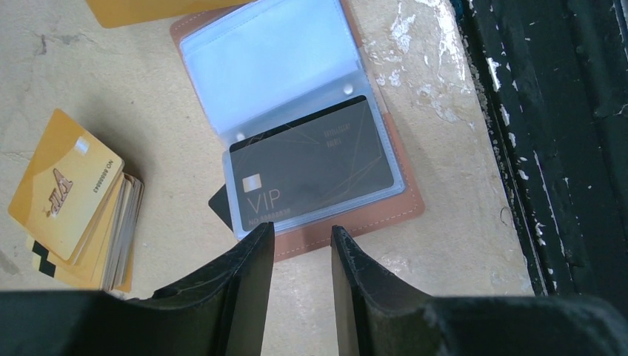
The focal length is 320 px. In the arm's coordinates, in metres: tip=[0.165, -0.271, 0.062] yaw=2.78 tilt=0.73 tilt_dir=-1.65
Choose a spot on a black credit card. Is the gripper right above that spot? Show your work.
Black credit card: pixel (310, 165)
Where the gripper would land: (311, 223)
Error right in the image ≈ -0.002 m
Error up in the image ≈ 0.029 m
Image right, in the arm's axes = (cos(yaw), sin(yaw)) = (cos(2.78), sin(2.78)) = (-0.935, 0.354)
Image up, in the arm's axes = (-sin(yaw), cos(yaw)) = (-0.354, -0.935)
Move = error right * image right + error up * image up = -0.002 * (-0.935, 0.354) + 0.029 * (-0.354, -0.935) = (-0.008, -0.028) m
Goal = tip + move = (0.165, -0.271) + (-0.008, -0.028) = (0.157, -0.299) m
Distance to move = sqrt((-0.008)^2 + (-0.028)^2) = 0.029 m
Lined up (within 0.02 m)? 0.029 >= 0.02, so no
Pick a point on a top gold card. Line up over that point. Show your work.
Top gold card: pixel (75, 167)
Where the gripper would land: (311, 223)
Error right in the image ≈ -0.151 m
Error up in the image ≈ 0.024 m
Image right, in the arm's axes = (cos(yaw), sin(yaw)) = (cos(2.78), sin(2.78)) = (-0.935, 0.354)
Image up, in the arm's axes = (-sin(yaw), cos(yaw)) = (-0.354, -0.935)
Move = error right * image right + error up * image up = -0.151 * (-0.935, 0.354) + 0.024 * (-0.354, -0.935) = (0.133, -0.076) m
Goal = tip + move = (0.165, -0.271) + (0.133, -0.076) = (0.298, -0.347) m
Distance to move = sqrt(0.133^2 + (-0.076)^2) = 0.153 m
Lined up before the move (within 0.02 m)? 0.153 >= 0.02, so no
